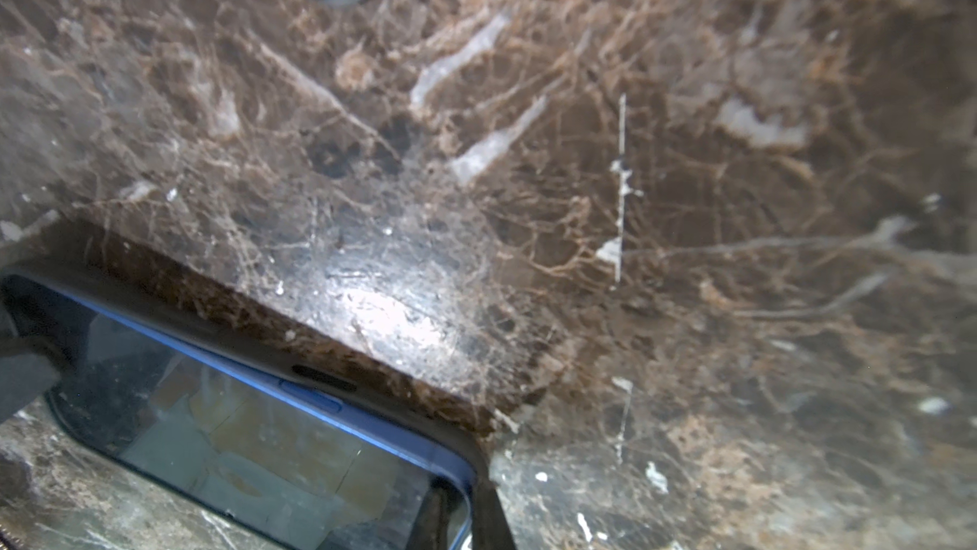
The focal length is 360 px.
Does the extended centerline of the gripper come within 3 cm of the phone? no
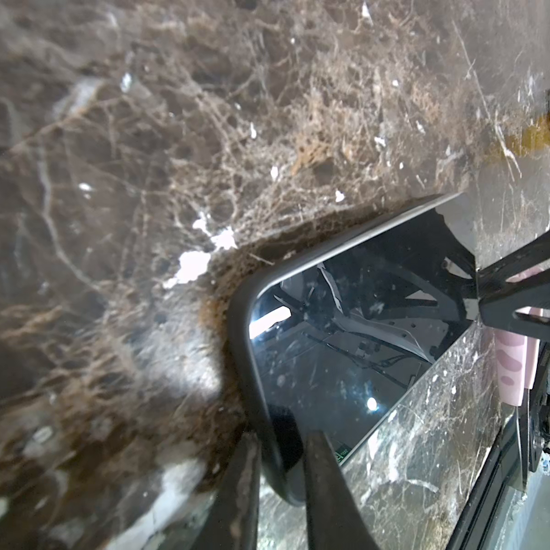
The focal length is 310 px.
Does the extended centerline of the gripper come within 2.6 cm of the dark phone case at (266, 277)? no
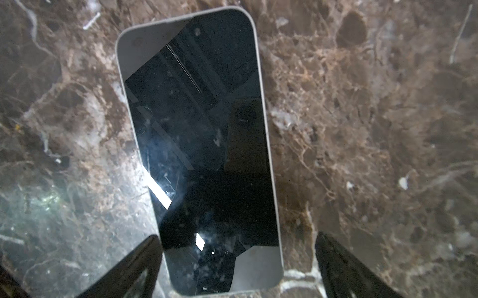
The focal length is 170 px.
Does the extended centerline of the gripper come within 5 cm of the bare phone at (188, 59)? no
